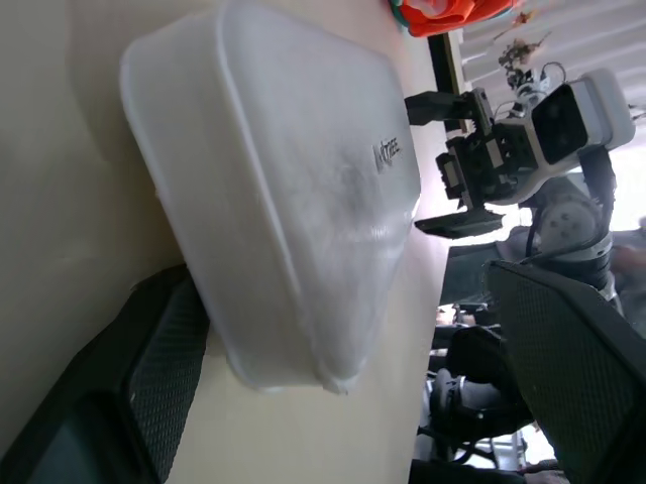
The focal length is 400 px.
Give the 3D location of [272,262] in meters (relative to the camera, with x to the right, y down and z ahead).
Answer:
(-0.009, 0.003, 0.070)

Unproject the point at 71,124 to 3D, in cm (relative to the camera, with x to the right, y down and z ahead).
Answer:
(-4.5, -2.1, 7.0)

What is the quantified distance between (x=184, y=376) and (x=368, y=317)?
45 mm

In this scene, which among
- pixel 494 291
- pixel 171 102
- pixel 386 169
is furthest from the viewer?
pixel 386 169

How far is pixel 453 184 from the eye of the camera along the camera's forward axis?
10.47 inches

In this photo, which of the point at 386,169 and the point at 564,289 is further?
the point at 386,169

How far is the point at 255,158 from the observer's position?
0.066 m

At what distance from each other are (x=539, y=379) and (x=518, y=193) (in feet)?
0.677

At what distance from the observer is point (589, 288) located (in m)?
0.073

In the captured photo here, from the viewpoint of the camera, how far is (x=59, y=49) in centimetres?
7.0

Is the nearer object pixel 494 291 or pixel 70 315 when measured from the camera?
pixel 70 315

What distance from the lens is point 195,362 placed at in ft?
0.260

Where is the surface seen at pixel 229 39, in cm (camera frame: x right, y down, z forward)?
(-1.5, -3.3, 6.3)

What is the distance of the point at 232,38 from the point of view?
6.4 centimetres

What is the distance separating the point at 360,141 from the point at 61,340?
3.54 inches

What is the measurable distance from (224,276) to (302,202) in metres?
0.020

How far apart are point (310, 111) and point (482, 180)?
20.2 centimetres

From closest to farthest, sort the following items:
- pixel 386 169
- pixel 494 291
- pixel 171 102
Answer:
pixel 171 102 → pixel 494 291 → pixel 386 169

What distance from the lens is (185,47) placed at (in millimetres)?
64

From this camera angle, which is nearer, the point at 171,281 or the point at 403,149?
the point at 171,281

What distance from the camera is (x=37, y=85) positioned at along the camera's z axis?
6.6cm

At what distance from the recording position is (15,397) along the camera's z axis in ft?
0.203

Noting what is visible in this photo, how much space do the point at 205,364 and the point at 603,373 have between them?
0.076m
